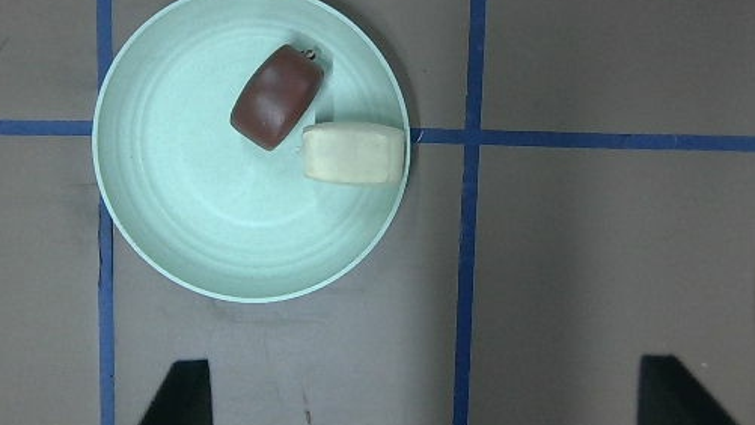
[INFO] TCP lateral offset to the pale green round plate seen at (222,213): Left 0.107 m.
[INFO] the pale green round plate seen at (222,213) along-axis offset from the gripper tips: 0.296 m.
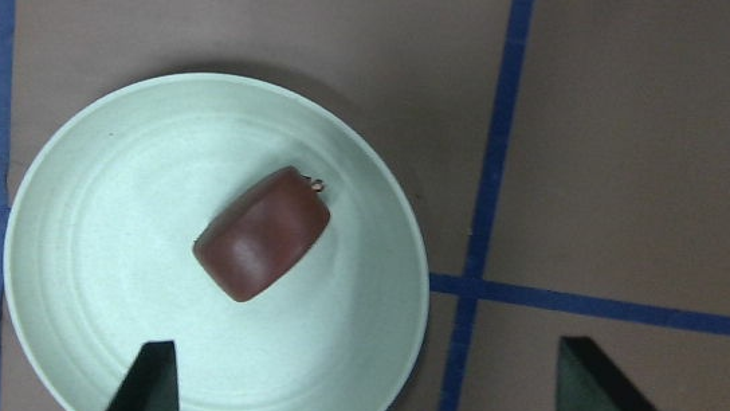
[INFO] TCP lateral offset to the pale green round plate seen at (291,370): Left 0.024 m.
[INFO] the pale green round plate seen at (291,370) along-axis offset from the gripper tips: 0.142 m.
